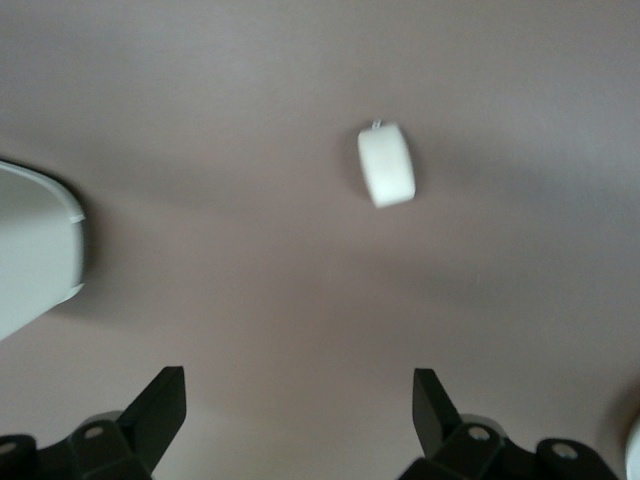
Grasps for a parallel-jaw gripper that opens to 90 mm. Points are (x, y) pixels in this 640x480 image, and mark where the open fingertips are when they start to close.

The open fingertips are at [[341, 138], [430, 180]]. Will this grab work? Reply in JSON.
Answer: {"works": true}

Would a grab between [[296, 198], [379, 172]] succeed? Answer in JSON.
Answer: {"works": false, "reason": "finger_hits_object"}

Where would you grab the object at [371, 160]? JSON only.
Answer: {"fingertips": [[352, 172], [419, 153]]}

